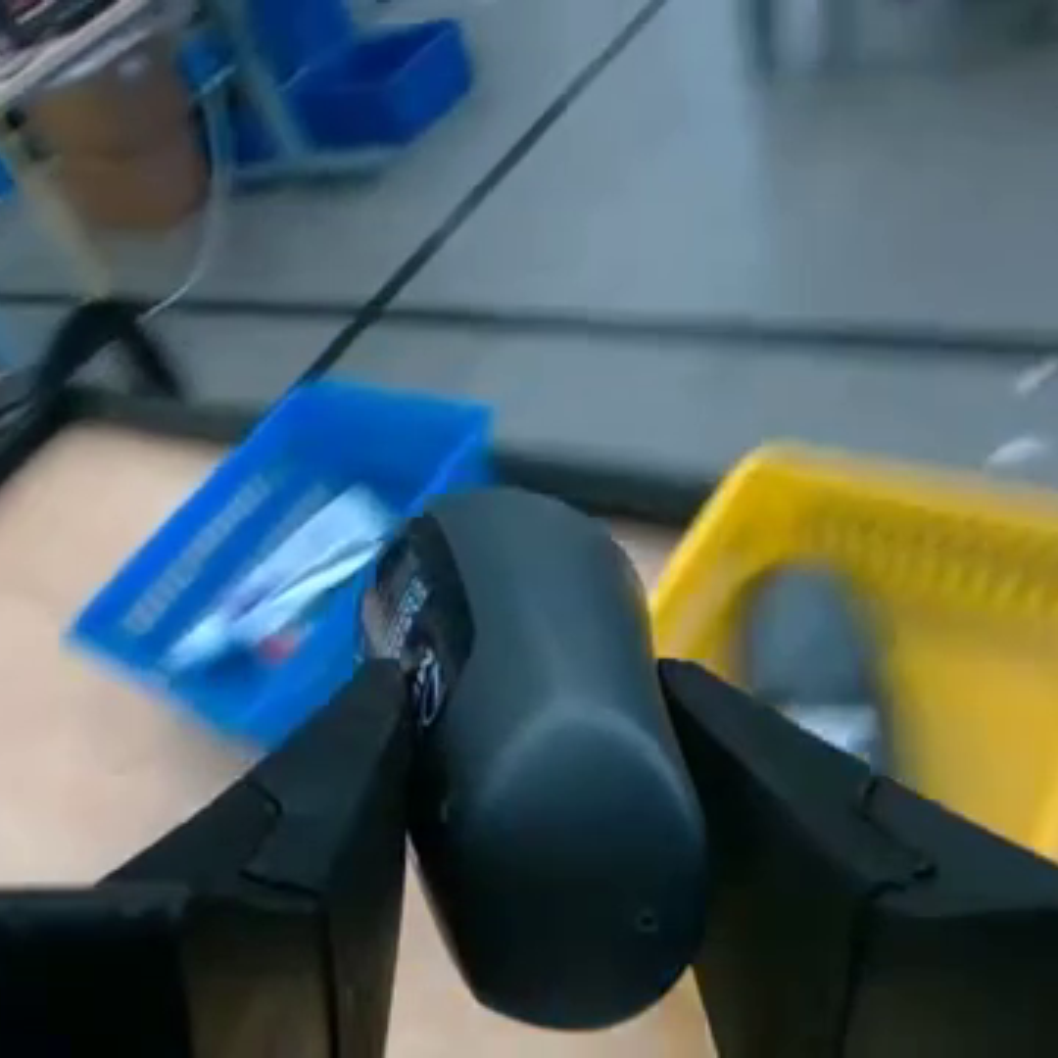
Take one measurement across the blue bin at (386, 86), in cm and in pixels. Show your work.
True span ≈ 56.7 cm
Opposite edges: (310, 131), (464, 46)
Apparent span = √((464 - 310)² + (131 - 46)²) = 176 px
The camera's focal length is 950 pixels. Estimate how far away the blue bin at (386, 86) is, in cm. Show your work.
Distance from the camera = focal length × true span / apparent span = 950 × 56.7 / 176 = 306.1 cm
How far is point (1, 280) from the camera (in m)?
3.573
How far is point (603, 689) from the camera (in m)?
0.081
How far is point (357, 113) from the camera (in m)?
2.999
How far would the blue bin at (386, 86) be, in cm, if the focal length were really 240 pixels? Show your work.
Distance from the camera = focal length × true span / apparent span = 240 × 56.7 / 176 = 77.3 cm
